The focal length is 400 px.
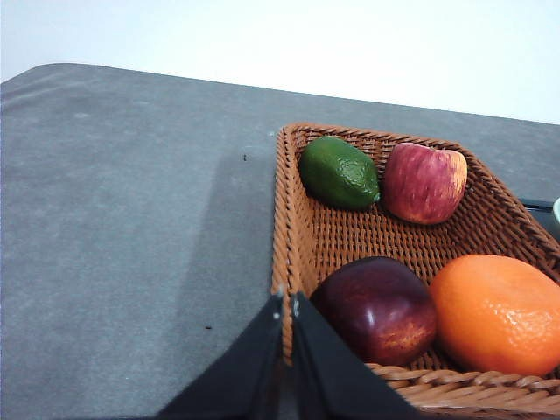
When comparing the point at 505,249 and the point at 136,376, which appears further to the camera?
the point at 505,249

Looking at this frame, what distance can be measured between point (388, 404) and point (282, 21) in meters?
0.67

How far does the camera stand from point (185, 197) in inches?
14.93

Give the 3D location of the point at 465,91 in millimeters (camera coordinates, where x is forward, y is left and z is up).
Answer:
(716, -311, 211)

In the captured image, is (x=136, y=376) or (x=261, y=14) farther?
(x=261, y=14)

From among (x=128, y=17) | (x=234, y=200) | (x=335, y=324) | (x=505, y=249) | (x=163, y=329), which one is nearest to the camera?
(x=335, y=324)

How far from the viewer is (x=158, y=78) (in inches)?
26.64

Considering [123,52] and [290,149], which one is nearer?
[290,149]

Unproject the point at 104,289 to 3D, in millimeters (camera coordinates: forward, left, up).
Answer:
(271, 127, -54)

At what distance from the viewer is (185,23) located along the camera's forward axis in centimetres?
64.1

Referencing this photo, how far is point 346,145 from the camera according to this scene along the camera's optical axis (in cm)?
36.6

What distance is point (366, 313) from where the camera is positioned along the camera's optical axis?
0.20 metres

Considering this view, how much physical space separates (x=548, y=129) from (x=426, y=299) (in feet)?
2.23

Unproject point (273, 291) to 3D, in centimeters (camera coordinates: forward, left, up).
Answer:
(20.3, 0.9, -4.2)

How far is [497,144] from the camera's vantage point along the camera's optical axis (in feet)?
2.03

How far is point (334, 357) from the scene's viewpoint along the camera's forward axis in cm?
8.7

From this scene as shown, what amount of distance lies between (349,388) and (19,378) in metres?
0.21

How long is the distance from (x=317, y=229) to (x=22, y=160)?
298mm

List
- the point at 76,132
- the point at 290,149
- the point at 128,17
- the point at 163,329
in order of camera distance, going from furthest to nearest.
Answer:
the point at 128,17 → the point at 76,132 → the point at 290,149 → the point at 163,329

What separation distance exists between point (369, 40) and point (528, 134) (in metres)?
0.32

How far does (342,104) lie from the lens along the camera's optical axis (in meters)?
0.69

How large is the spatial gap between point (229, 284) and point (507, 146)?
0.53m

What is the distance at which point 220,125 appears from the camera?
1.763ft
